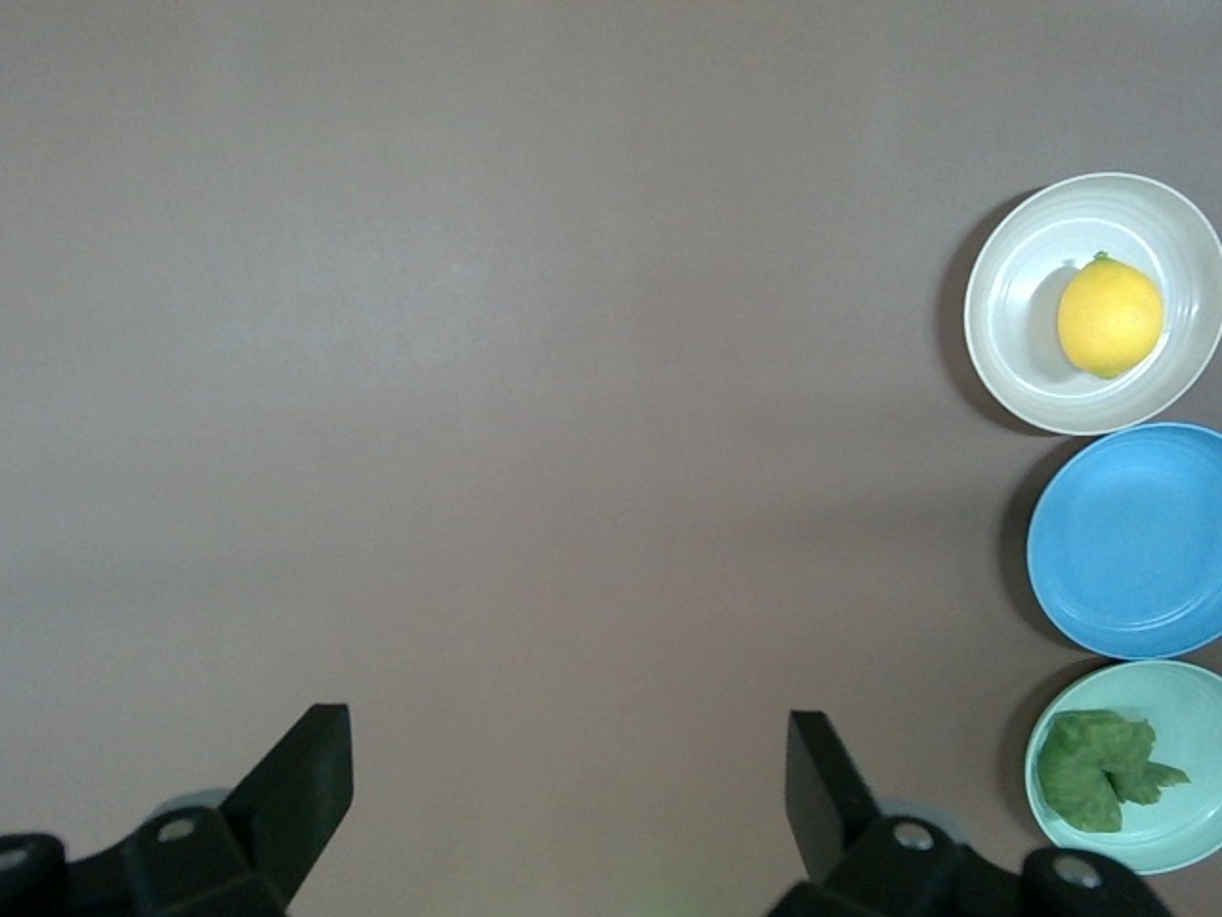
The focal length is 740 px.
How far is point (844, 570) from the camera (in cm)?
63.2
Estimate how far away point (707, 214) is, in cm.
58.9
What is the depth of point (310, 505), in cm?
64.0
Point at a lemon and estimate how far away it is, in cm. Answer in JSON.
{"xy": [1110, 316], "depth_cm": 53.1}
